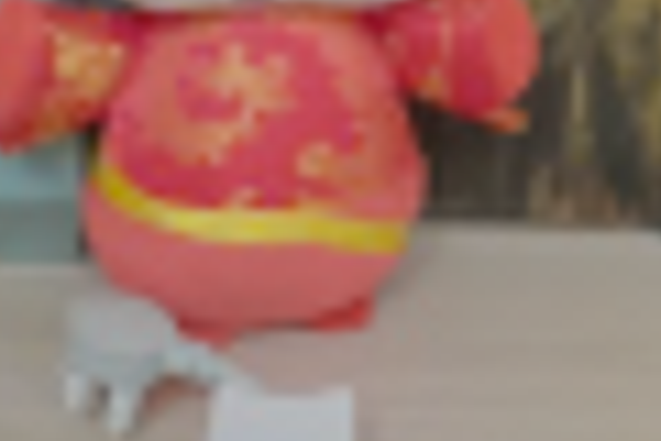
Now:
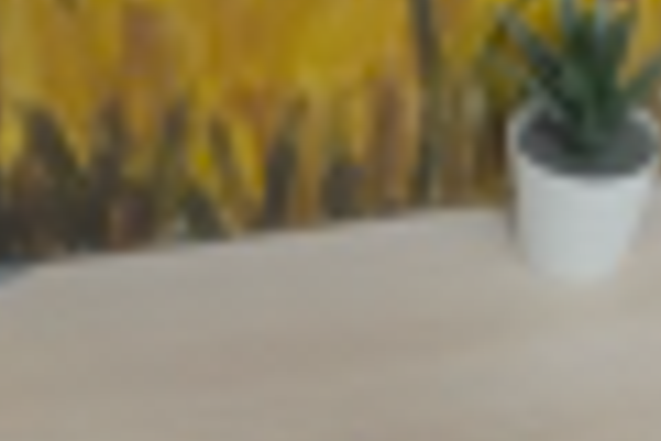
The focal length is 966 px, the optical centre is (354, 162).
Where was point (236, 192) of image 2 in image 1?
out of view
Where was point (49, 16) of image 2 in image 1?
out of view
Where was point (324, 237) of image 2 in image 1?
out of view
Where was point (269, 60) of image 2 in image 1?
out of view
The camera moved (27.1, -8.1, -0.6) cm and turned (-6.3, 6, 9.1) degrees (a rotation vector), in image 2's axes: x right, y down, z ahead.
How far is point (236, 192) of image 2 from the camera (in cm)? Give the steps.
Match in image 1: out of view, so can't triangulate
Depth by eye ≈ 38.7 cm
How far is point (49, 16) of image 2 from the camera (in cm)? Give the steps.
Match in image 1: out of view, so can't triangulate
Depth by eye ≈ 34.4 cm
